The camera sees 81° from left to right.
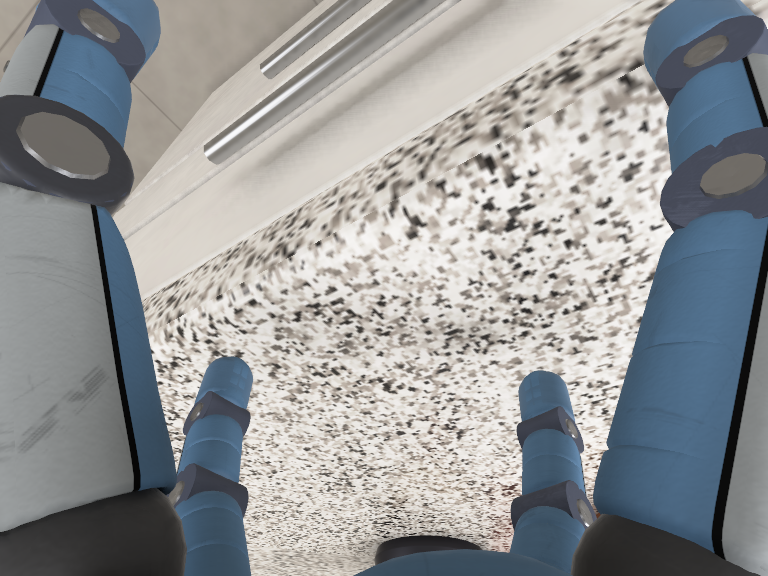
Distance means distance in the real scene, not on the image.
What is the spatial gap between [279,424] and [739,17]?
0.25 metres

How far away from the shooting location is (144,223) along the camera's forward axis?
1.608 ft

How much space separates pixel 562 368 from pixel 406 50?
0.23 meters

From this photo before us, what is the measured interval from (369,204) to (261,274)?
5.4cm

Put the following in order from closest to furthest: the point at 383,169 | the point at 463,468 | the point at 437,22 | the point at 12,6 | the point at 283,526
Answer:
the point at 383,169, the point at 463,468, the point at 437,22, the point at 283,526, the point at 12,6

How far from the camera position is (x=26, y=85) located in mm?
62

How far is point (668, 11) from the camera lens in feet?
0.30

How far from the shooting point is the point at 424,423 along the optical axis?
248 mm

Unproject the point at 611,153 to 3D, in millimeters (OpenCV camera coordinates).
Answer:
(67, -39, 133)

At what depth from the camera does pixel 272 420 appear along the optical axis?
253 millimetres

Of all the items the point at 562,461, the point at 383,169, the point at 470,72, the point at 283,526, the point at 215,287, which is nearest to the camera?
the point at 562,461

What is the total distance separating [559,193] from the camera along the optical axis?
0.469 ft

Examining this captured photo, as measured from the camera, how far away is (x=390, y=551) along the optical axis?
0.38 meters

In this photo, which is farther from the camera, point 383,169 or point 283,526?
point 283,526

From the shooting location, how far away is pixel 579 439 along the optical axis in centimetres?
15.4

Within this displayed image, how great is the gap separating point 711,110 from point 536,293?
0.363 feet

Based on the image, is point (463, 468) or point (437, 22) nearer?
point (463, 468)

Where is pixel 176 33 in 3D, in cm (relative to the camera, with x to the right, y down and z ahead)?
(-43.3, -53.2, 94.6)

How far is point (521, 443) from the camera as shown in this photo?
0.15 m

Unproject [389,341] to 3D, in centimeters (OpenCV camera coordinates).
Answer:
(0.2, 2.4, 19.9)

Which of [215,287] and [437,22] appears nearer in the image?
[215,287]

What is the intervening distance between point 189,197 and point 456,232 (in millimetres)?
343

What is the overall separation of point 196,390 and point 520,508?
0.17 m
